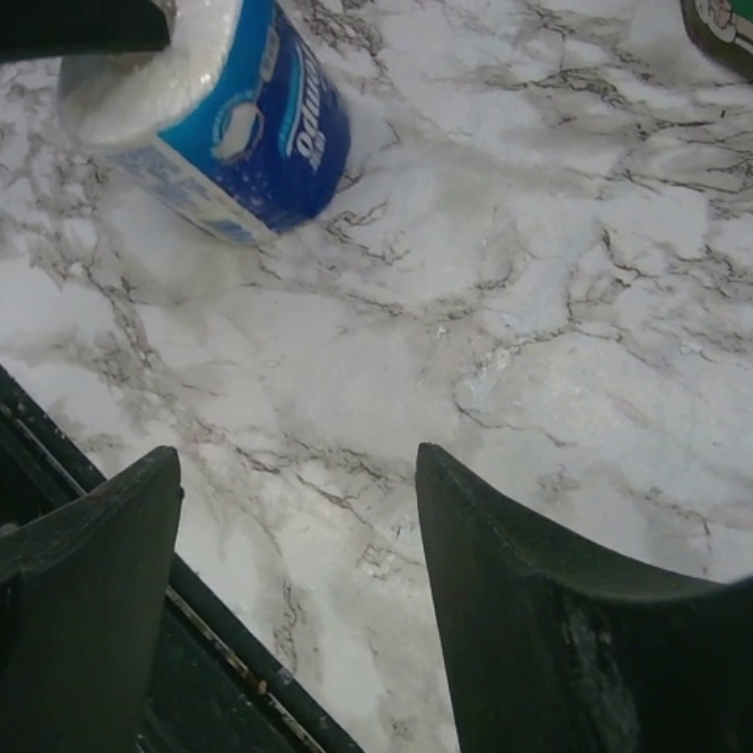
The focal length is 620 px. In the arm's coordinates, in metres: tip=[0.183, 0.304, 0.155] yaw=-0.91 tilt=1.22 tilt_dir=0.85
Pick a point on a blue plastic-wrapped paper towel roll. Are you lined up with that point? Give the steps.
Blue plastic-wrapped paper towel roll: pixel (228, 121)
Where the gripper would land if lowered vertically: (457, 510)
Gap right in the image: about -0.058 m
Gap up in the image: about 0.155 m
Image right, in the arm's axes = (cos(yaw), sin(yaw)) = (cos(-0.91), sin(-0.91)) = (0.614, -0.790)
Image up, in the arm's axes = (-sin(yaw), cos(yaw)) = (0.790, 0.614)
Move = gap right * image right + gap up * image up = -0.058 * (0.614, -0.790) + 0.155 * (0.790, 0.614) = (0.087, 0.141) m
Target = tip + move = (0.183, 0.304) + (0.087, 0.141) = (0.270, 0.445) m
Distance to move = sqrt(0.087^2 + 0.141^2) = 0.166 m
Lined up (within 0.02 m)? 0.166 >= 0.02, so no
